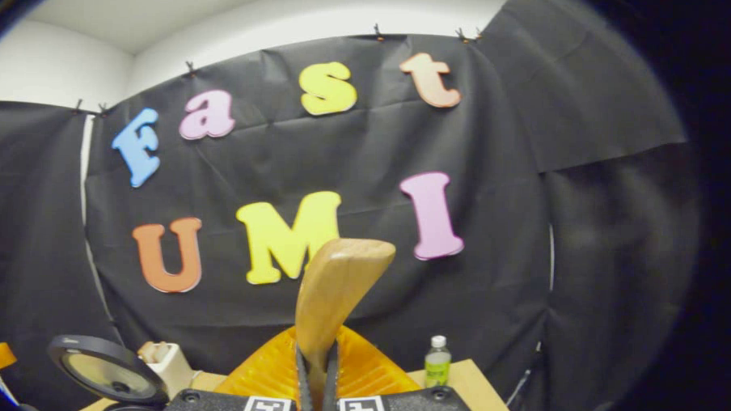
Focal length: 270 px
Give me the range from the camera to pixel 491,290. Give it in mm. 784 mm
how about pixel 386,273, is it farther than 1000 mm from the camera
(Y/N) N
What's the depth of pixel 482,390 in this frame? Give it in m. 0.456 m
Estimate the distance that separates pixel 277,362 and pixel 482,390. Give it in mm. 698 mm
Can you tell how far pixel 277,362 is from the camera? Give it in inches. 3.5 in
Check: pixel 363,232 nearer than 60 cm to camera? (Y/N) N
